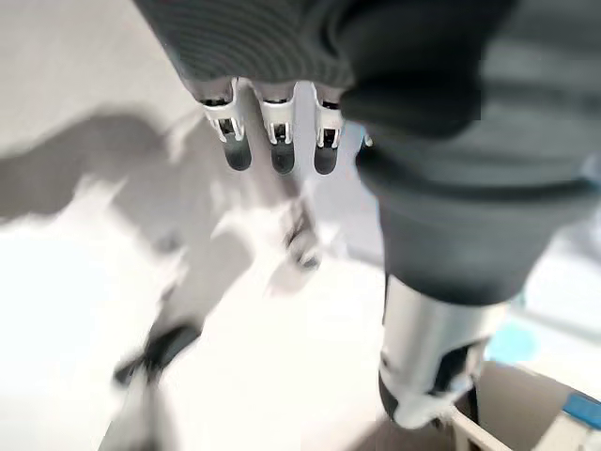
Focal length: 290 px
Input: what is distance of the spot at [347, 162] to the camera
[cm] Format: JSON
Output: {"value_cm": 43}
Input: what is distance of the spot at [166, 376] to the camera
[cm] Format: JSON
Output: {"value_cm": 68}
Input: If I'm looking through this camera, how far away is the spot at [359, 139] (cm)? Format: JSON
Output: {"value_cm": 38}
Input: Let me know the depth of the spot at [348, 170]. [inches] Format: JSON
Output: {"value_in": 17}
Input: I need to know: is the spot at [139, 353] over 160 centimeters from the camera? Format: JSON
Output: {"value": false}
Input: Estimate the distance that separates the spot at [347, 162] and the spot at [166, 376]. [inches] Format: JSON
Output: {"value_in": 25}
